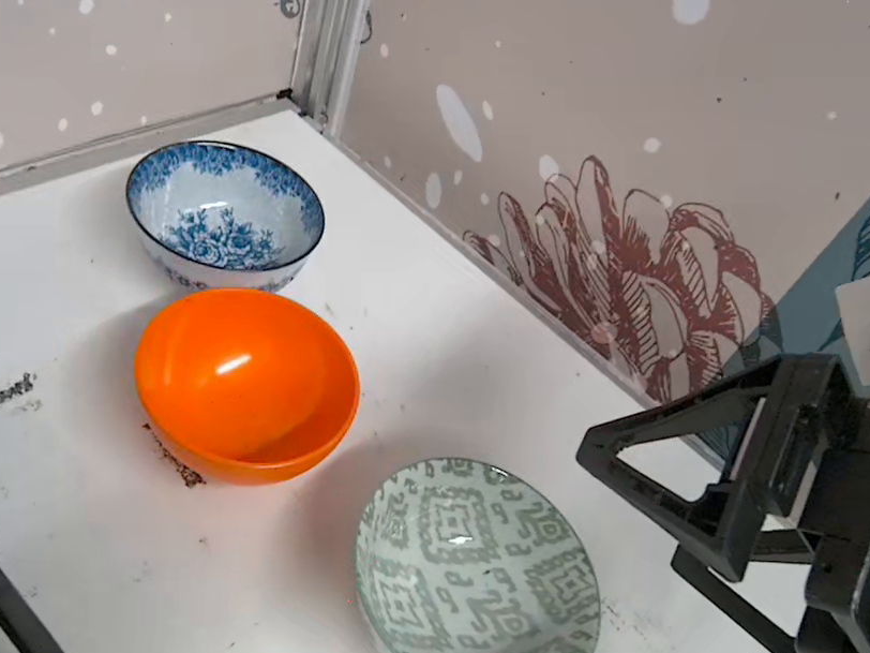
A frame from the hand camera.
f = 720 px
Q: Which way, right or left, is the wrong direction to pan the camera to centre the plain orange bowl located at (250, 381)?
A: right
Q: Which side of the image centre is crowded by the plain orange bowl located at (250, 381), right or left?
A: left
